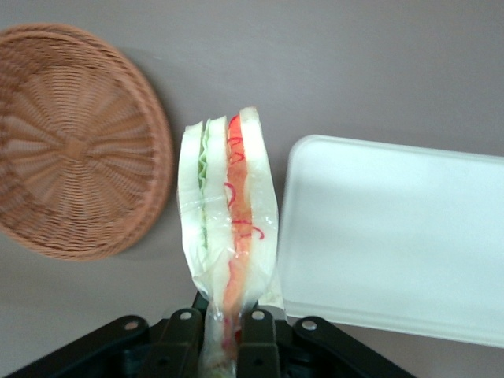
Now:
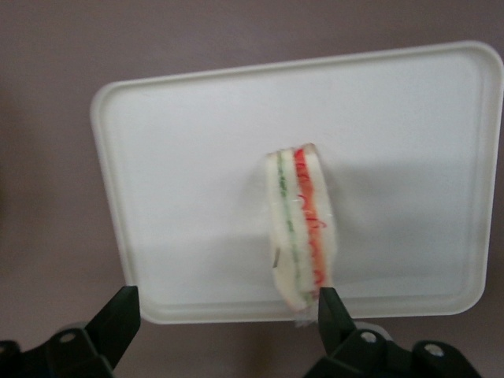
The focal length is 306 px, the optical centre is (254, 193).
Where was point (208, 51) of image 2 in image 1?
[388, 129]
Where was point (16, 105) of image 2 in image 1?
hidden
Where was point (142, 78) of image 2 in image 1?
[333, 135]
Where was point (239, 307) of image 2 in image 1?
[350, 313]
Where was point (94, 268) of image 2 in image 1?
hidden
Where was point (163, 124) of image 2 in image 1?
[339, 171]
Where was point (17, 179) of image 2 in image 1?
hidden
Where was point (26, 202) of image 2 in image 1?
hidden
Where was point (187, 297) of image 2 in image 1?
[312, 298]
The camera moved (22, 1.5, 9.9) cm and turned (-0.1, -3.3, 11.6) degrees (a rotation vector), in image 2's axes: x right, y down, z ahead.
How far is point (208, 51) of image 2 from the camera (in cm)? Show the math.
Match in image 1: (388, 129)
Lens distortion: small
With the camera's turn undone = (388, 129) rotated by (0.1, 3.3, -11.6) degrees = (393, 99)
Parallax in x = 393 - 208 = 185 px
Pixels from centre = 393 - 254 = 139 px
Depth = (focal length * move right - pixels from centre * move ahead) / parallax = (306 * 22 - 139 * 9.9) / 185 = (6732 - 1376.1) / 185 = 5355.9 / 185 = 29.0 cm
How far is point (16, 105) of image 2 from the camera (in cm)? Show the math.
Match in image 1: hidden, so can't triangulate
Depth ≈ 31.6 cm
